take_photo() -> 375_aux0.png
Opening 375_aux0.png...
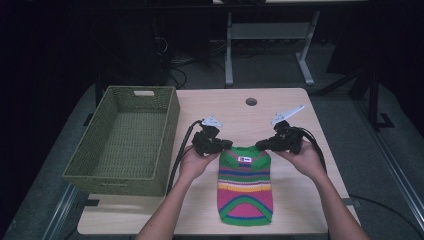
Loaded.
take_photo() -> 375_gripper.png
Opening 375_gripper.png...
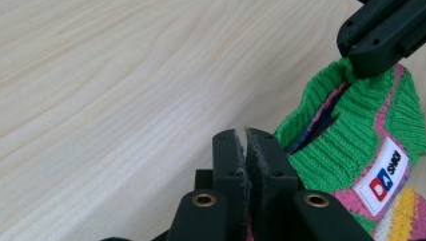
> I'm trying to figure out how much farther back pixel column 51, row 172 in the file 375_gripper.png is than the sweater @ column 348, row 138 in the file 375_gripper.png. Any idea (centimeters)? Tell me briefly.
I'd say 5.1cm.
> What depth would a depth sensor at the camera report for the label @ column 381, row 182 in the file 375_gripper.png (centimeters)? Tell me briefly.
About 11.9cm from the camera.
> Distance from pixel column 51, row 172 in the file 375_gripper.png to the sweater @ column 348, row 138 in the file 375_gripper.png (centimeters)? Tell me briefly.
~16.8cm
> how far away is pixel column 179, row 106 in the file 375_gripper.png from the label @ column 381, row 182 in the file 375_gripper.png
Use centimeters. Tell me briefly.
Close to 14.7cm.
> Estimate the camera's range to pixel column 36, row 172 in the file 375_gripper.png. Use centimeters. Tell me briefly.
It's 17.5cm away.
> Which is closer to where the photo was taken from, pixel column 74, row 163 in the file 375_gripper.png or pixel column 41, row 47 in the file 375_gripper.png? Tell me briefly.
Pixel column 74, row 163 in the file 375_gripper.png, I think.
